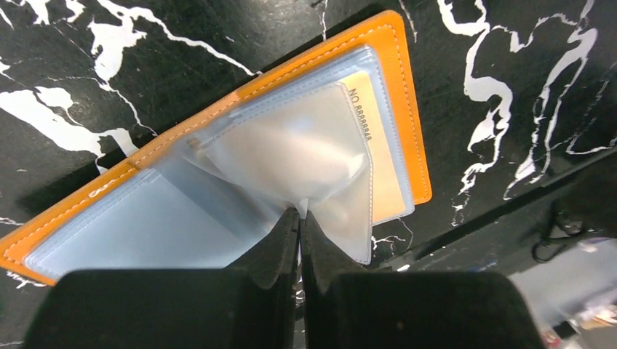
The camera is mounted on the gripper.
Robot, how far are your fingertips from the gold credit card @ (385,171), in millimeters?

45mm

